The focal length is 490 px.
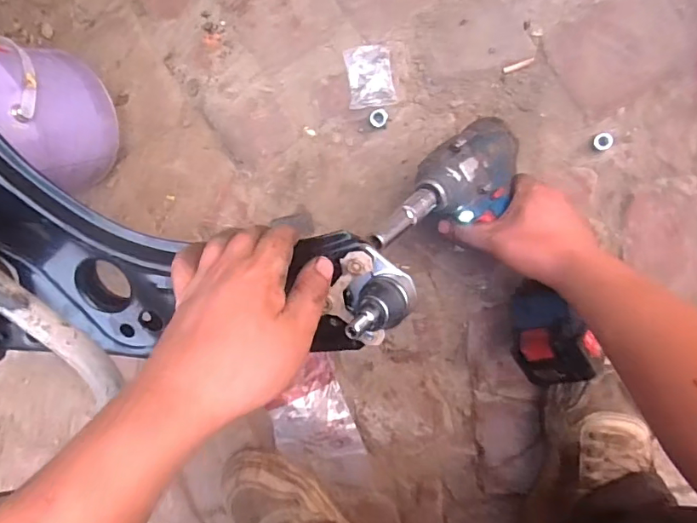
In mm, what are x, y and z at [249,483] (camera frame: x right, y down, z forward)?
(-117, 262, 584)

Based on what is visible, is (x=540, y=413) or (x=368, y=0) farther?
(x=540, y=413)

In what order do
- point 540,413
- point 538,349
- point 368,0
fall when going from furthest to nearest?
1. point 540,413
2. point 368,0
3. point 538,349

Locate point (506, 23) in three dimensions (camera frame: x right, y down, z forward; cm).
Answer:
(16.7, -25.1, 51.5)

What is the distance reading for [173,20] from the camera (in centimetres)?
53.3

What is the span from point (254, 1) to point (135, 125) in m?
0.19

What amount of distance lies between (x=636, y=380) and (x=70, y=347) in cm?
40.2

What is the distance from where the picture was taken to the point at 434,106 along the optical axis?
1.777 ft

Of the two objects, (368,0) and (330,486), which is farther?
(330,486)

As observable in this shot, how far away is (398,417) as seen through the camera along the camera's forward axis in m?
0.60

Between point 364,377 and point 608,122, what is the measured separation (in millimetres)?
396

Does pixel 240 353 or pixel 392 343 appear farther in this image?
pixel 392 343

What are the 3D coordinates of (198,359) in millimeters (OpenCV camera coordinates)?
(-81, 53, 266)

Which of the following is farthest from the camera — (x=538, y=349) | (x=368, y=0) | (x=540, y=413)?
(x=540, y=413)

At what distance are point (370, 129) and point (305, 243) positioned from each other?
0.766 ft

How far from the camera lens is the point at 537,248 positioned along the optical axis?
42.0cm

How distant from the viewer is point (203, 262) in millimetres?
334

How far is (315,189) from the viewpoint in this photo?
22.33 inches

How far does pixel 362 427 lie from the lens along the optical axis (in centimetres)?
60.7

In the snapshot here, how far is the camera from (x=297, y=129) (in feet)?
1.81

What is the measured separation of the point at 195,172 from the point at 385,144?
22.6cm

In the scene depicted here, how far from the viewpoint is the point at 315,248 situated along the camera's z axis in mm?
366

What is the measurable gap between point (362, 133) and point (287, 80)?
0.335ft
